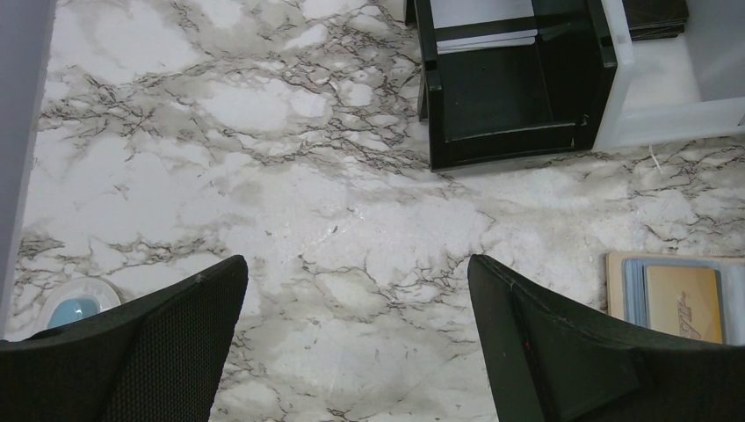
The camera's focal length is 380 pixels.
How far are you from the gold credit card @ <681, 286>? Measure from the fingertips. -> 26.5 cm
